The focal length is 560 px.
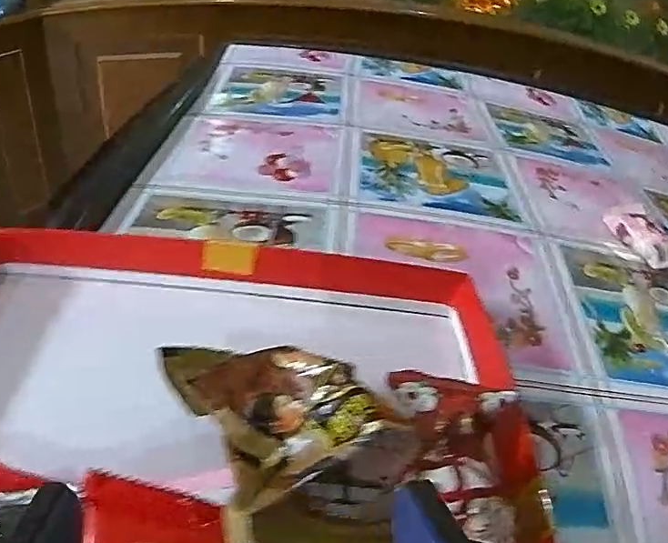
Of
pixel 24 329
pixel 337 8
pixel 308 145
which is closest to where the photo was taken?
pixel 24 329

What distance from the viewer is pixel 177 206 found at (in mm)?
369

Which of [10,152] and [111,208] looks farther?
[10,152]

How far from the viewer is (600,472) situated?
22.8 cm

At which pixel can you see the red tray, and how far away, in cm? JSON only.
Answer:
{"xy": [337, 273], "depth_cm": 28.6}

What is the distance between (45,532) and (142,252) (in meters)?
0.204

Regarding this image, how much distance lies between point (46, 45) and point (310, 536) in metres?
1.480

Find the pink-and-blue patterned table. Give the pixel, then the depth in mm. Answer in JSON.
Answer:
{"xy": [446, 184], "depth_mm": 435}

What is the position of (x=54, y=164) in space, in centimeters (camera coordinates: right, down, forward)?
(-77.4, -32.4, 142.9)

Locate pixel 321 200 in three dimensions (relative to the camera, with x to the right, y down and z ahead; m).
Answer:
(-0.008, -0.049, 0.389)

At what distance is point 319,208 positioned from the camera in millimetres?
381

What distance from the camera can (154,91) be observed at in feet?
4.418

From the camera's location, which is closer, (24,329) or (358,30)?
(24,329)

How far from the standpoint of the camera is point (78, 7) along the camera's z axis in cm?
118.3

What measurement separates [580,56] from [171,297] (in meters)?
1.411

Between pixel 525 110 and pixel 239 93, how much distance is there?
330mm

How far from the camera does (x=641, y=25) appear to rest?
1.310 metres

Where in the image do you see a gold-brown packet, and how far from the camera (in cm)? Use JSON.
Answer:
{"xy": [291, 420], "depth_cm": 18.0}

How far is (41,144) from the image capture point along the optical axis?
1.373 metres

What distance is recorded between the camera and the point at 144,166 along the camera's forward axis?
16.29 inches
